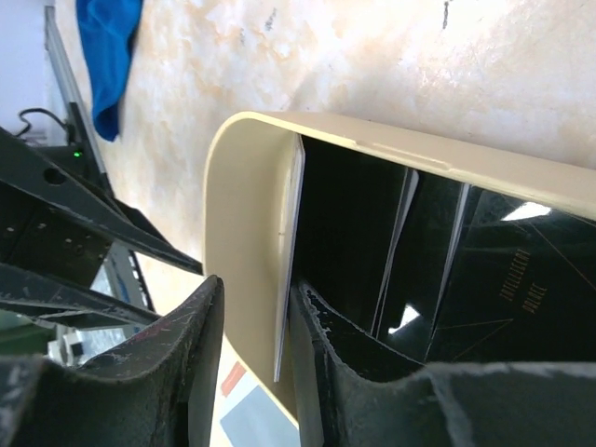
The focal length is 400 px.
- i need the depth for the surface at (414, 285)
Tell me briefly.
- Roughly 13.3 centimeters.
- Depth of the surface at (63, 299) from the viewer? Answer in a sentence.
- I'd say 16.6 centimeters.
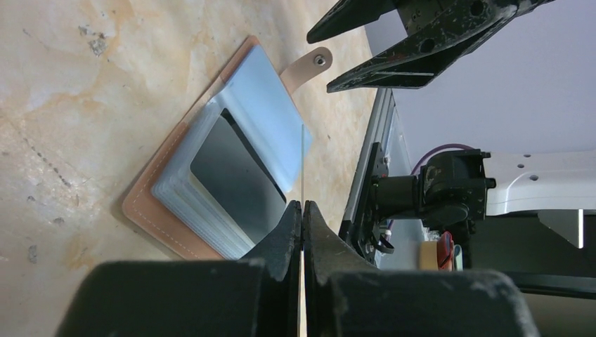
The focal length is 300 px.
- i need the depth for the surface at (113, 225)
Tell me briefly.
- Roughly 12.9 centimeters.
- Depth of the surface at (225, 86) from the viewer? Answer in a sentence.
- I'd say 18.5 centimeters.
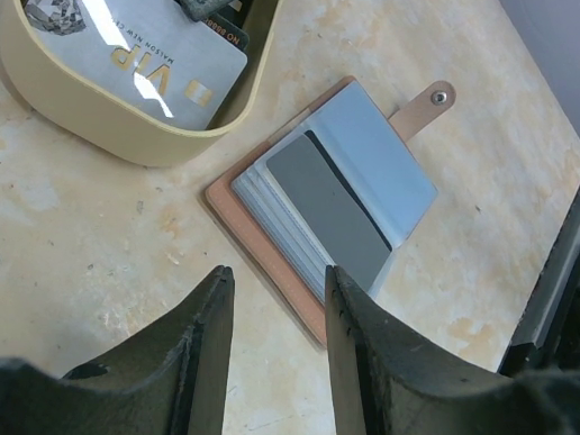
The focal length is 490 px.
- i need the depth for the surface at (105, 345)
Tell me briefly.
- Roughly 18.6 centimeters.
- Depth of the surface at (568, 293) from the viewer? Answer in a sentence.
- I'd say 42.0 centimeters.
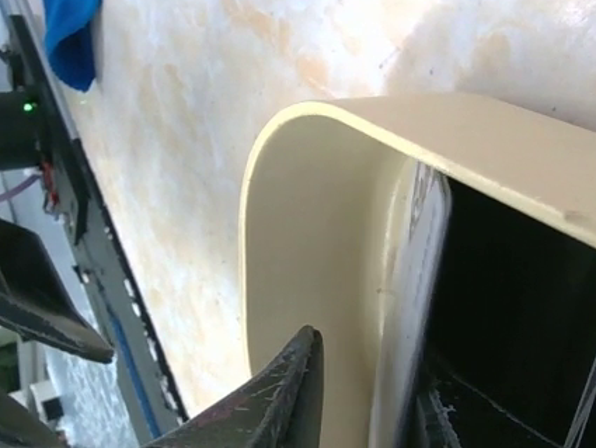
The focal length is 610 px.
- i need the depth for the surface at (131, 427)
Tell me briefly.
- Roughly 50.2 centimeters.
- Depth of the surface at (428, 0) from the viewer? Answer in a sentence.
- I'd say 13.7 centimeters.
